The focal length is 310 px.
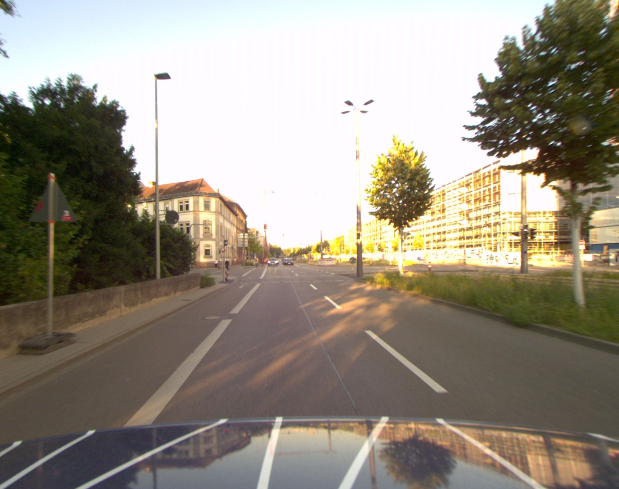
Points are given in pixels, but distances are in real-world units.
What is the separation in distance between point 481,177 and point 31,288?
262ft

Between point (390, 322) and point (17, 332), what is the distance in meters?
7.51

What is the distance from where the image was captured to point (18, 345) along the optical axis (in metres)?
4.54

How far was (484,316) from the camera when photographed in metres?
7.85

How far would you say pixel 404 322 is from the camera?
25.5 feet

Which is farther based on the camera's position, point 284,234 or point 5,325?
point 284,234

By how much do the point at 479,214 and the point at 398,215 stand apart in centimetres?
6411

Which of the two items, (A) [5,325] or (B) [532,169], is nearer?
(A) [5,325]

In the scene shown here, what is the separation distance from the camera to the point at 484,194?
232 ft

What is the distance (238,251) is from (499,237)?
56.2 m

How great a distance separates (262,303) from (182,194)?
44.5 m

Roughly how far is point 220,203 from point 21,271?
4785 centimetres

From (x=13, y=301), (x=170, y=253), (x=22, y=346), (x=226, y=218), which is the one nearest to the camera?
(x=22, y=346)

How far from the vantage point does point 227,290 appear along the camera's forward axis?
1691 cm

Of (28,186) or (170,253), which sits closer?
(28,186)

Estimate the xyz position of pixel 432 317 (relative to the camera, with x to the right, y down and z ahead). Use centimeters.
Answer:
(318, 194, 846)

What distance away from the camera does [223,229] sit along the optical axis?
180 feet

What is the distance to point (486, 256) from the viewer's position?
55.0 m

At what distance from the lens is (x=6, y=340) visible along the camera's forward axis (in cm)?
434

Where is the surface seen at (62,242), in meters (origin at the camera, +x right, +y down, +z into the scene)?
(-5.76, -0.05, 6.75)

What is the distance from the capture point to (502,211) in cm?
6664

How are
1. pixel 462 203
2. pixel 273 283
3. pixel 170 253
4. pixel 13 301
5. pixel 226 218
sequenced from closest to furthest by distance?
pixel 13 301 → pixel 170 253 → pixel 273 283 → pixel 226 218 → pixel 462 203

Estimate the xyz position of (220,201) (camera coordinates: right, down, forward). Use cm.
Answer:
(-1539, -730, 5249)
